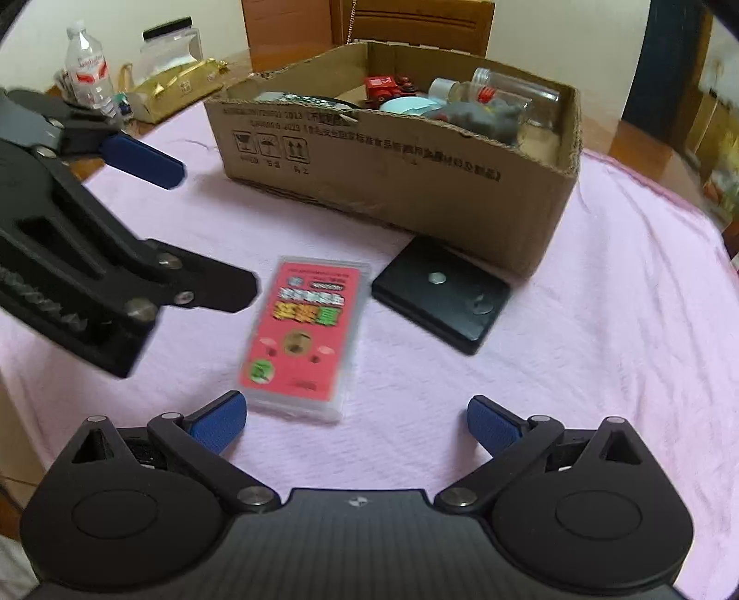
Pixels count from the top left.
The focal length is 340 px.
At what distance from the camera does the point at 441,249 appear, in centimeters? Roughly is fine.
20 centimeters
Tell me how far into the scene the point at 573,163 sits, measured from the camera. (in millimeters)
135 millimeters
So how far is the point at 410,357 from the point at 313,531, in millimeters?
125 millimeters
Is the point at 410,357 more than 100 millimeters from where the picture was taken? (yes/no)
yes
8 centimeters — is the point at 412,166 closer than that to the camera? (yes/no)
no
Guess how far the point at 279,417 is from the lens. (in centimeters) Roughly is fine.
15 centimeters
